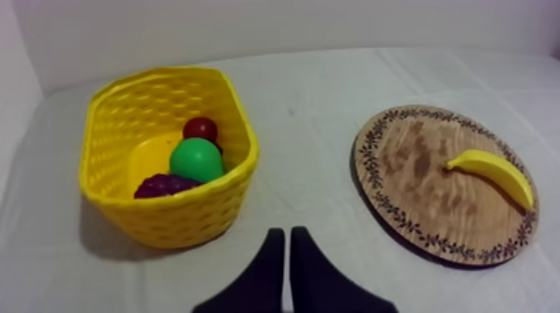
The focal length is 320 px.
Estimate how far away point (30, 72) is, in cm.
51.7
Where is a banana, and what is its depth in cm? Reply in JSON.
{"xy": [479, 162], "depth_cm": 37.0}
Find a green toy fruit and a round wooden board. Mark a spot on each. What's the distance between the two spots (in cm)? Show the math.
Green toy fruit: at (195, 162), depth ≈ 35.6 cm
Round wooden board: at (446, 208), depth ≈ 34.2 cm
Offset in the image plane ≈ 29.7 cm
Depth offset = 35.6 - 34.2 = 1.4 cm
Distance = √(offset in the image plane² + depth offset²) = √(29.7² + 1.4²) = 29.7 cm
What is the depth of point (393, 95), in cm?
53.0
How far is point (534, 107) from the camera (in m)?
0.504
